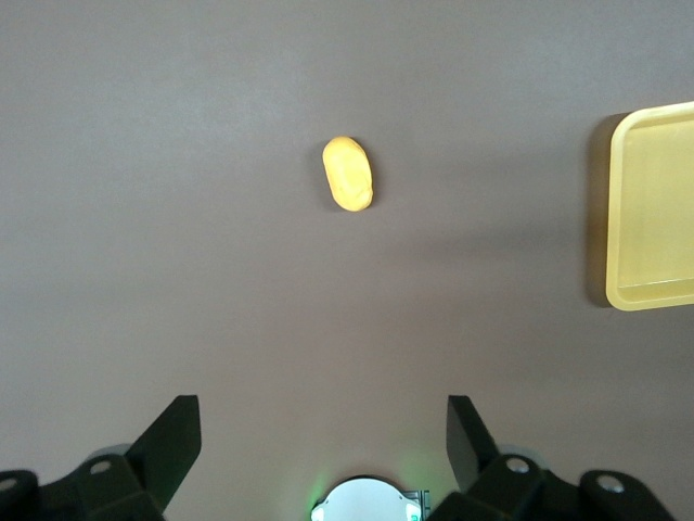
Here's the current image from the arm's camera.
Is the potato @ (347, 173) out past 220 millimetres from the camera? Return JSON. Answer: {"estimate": true}
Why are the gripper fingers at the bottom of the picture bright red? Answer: They are black, not red.
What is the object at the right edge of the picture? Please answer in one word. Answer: Tray
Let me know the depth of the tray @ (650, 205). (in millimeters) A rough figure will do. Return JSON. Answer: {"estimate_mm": 540}
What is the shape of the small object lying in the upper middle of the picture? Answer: It is an elongated oval with rounded ends.
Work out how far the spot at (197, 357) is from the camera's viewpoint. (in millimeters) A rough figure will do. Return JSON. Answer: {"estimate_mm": 635}
